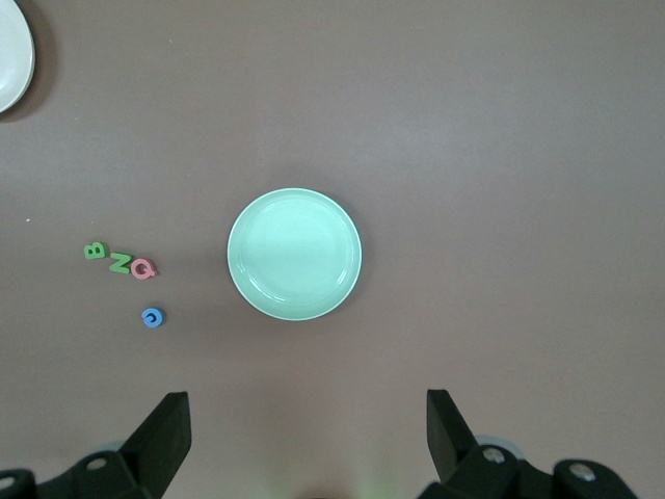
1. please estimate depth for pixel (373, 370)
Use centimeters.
64.3 cm
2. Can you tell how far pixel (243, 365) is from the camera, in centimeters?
64.8 cm
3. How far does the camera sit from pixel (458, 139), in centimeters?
58.6 cm
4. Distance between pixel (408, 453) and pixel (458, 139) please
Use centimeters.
50.9 cm
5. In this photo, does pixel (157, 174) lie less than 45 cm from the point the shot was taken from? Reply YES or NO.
NO
